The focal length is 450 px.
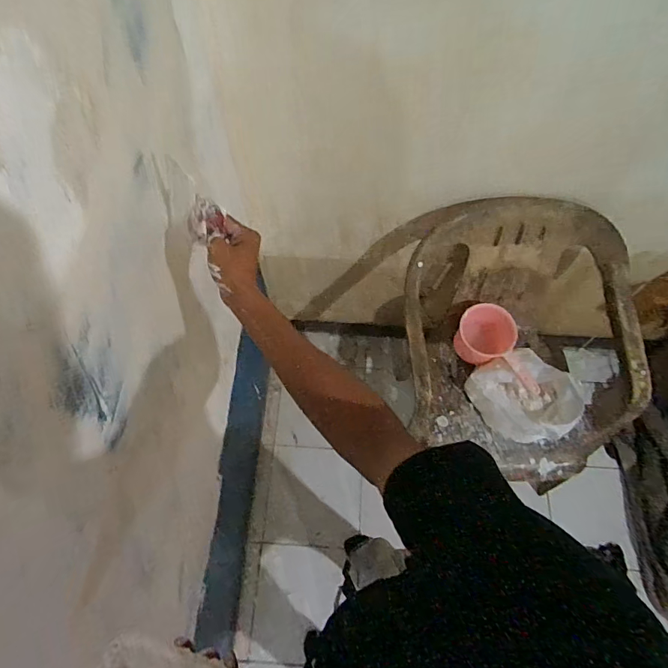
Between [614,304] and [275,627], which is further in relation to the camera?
[275,627]

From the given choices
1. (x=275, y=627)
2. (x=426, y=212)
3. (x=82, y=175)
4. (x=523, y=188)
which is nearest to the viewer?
(x=82, y=175)

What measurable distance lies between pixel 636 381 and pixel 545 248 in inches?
14.90

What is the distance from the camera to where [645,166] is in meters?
0.96

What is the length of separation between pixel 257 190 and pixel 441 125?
43.9cm

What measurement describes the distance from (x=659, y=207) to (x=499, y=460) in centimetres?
69.1

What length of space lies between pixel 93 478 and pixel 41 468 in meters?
0.10

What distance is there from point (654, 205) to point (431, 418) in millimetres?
706

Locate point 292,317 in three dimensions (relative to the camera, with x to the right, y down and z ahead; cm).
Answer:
(-14.9, -6.0, 163.1)

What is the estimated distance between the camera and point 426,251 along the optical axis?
115.9 cm

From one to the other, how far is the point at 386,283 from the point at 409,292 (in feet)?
1.08

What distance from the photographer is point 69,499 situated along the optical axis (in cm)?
46.1

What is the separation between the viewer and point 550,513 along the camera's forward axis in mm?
1529

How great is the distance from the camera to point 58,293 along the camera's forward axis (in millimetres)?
421

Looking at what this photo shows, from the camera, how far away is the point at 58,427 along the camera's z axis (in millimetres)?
436

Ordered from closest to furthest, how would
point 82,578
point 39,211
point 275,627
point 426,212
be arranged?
point 39,211
point 82,578
point 426,212
point 275,627

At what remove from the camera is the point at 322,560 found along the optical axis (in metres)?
1.45

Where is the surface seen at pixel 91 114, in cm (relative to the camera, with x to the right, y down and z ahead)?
(-24.8, -22.5, 45.7)

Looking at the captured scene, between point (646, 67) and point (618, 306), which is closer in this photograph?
point (646, 67)

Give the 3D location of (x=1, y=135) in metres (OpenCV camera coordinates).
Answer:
(-0.256, -0.153, 0.345)

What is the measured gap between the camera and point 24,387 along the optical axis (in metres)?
0.39

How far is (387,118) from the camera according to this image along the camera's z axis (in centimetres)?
92.8

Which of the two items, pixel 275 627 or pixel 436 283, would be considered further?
pixel 275 627
